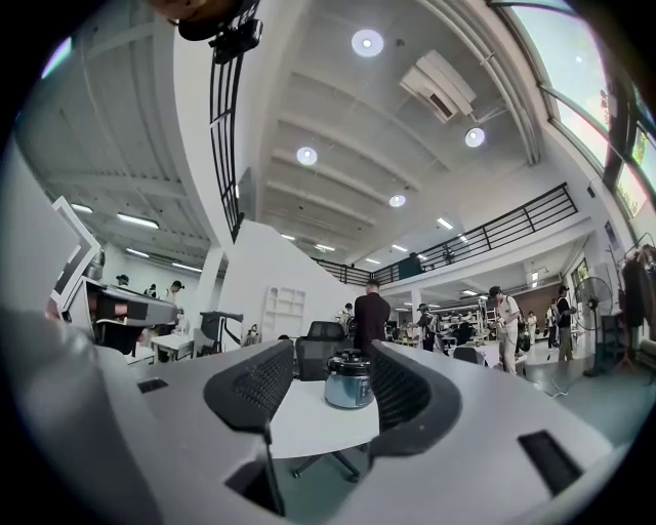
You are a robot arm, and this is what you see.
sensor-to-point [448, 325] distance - 4.19 meters
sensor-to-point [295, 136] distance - 4.56 meters
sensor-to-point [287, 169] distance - 5.85 meters
